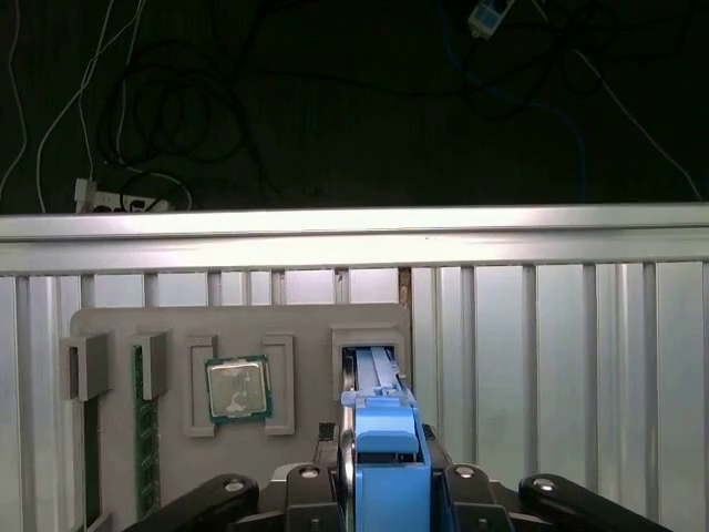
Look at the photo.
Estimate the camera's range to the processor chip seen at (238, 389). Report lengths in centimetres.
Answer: 25.6 cm
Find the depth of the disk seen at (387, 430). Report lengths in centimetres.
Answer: 12.4 cm
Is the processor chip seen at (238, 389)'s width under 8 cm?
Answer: yes
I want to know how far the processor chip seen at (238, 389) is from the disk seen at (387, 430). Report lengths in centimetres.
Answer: 15.5 cm
